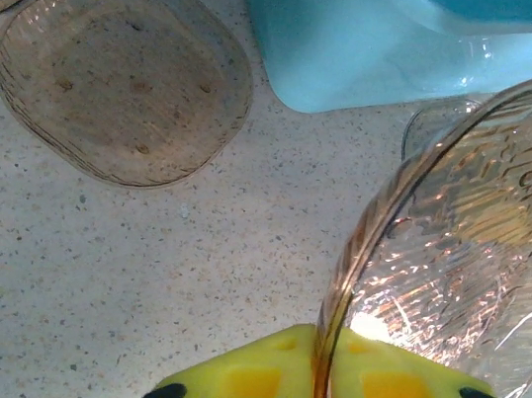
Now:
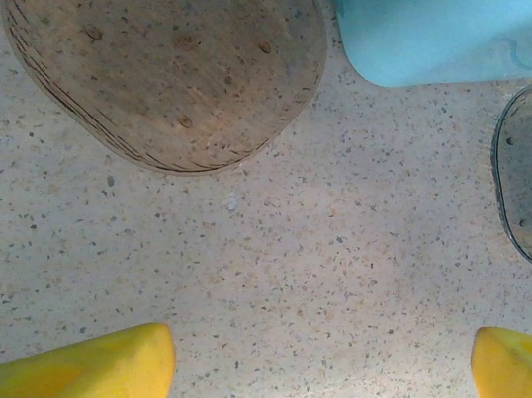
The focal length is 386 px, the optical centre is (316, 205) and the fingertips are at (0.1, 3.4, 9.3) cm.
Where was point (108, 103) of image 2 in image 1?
[79, 137]
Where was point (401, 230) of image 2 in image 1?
[332, 228]
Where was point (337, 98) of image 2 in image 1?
[268, 124]
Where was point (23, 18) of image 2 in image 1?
[9, 76]
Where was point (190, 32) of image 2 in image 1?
[144, 79]
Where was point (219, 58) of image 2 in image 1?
[168, 98]
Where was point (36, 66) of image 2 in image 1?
[20, 111]
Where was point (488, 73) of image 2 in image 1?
[388, 97]
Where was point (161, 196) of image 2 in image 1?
[125, 208]
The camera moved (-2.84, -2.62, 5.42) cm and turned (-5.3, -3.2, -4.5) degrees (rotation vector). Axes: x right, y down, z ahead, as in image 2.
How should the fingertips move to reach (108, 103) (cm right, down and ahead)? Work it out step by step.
Same point in image 1: (79, 137)
Lens distortion: small
With the camera's turn undone = (79, 137) rotated by (5.3, 3.2, 4.5) degrees = (110, 85)
Shift in y = 85 − 103 = -18 px
Pixels from centre = 85 − 205 = -120 px
Depth = (focal length × move down − pixels from centre × move ahead) ÷ shift = (386 × (-2.62) − (-120) × 5.42) ÷ (-18) = (-1011.32 − (-650.4)) ÷ (-18) = -360.92 ÷ (-18) = 20.1 cm
Right of the camera ≈ -11.0 cm
Down from the camera ≈ -5.4 cm
Offset = (right, down, depth) − fingertips = (-11.0, -5.4, 20.1) − (0.1, 3.4, 9.3) = (-11.1, -8.8, 10.8) cm
Is that point where the fingertips would close? no
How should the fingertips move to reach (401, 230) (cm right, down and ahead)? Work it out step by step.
Same point in image 1: (332, 228)
Lens distortion: small
With the camera's turn undone = (332, 228) rotated by (5.3, 3.2, 4.5) degrees = (353, 194)
Shift in x = 353 − 401 = -48 px
Pixels from centre = 353 − 316 = 37 px
Depth = (focal length × move right − pixels from centre × move ahead) ÷ shift = (386 × (-2.84) − 37 × 5.42) ÷ (-48) = (-1096.24 − 200.54) ÷ (-48) = -1296.78 ÷ (-48) = 27.0 cm
Right of the camera = (x − centre x) × depth ÷ focal length = (401 − 316) × 27.0 ÷ 386 = 5.9 cm
Down from the camera = (y − centre y) × depth ÷ focal length = (230 − 205) × 27.0 ÷ 386 = 1.7 cm
Offset = (right, down, depth) − fingertips = (5.9, 1.7, 27.0) − (0.1, 3.4, 9.3) = (5.8, -1.7, 17.7) cm
Is that point where the fingertips would close? no
